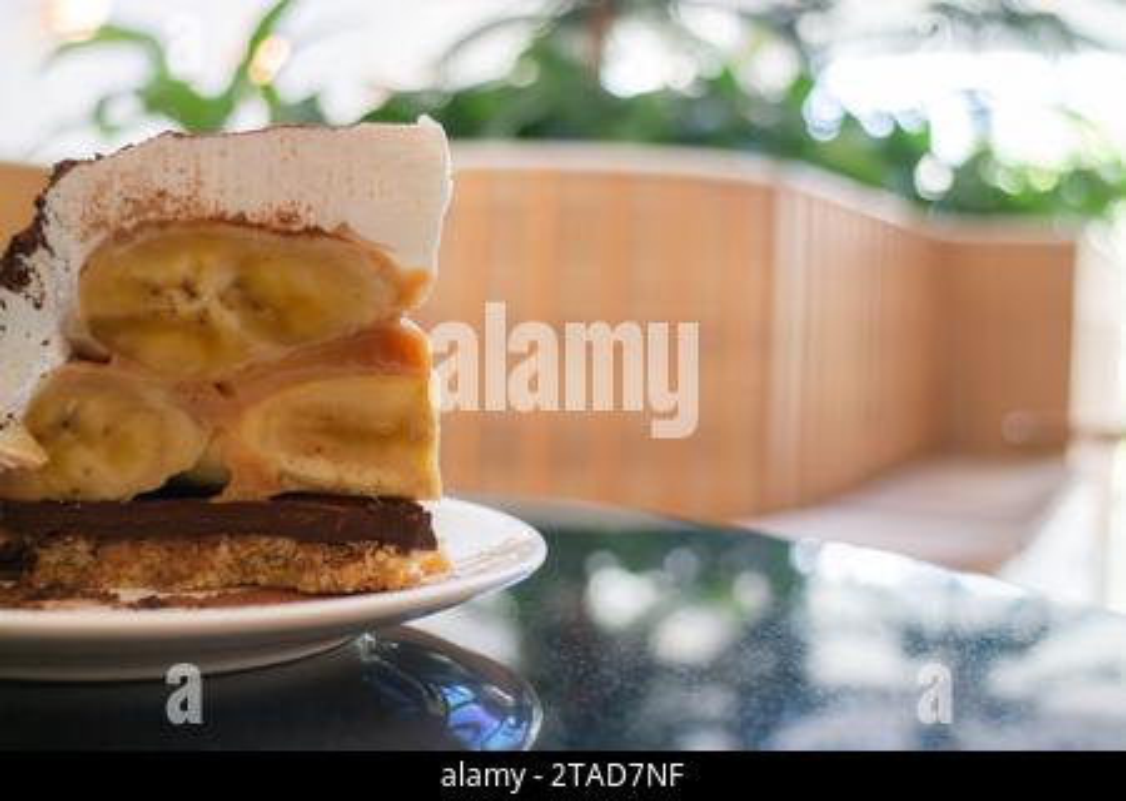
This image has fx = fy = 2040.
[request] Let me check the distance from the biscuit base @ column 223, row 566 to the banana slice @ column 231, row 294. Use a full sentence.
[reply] Taking depth into account, the biscuit base @ column 223, row 566 and the banana slice @ column 231, row 294 are 44 millimetres apart.
